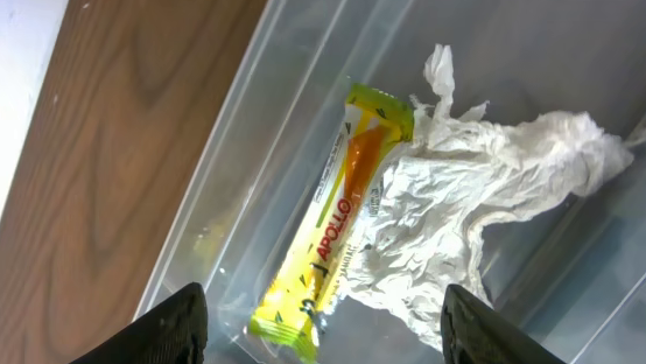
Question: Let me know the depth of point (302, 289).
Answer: 18.8cm

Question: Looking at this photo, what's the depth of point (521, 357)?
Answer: 6.3cm

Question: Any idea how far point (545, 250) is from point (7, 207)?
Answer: 38.9cm

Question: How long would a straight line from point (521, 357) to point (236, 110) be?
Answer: 19.9cm

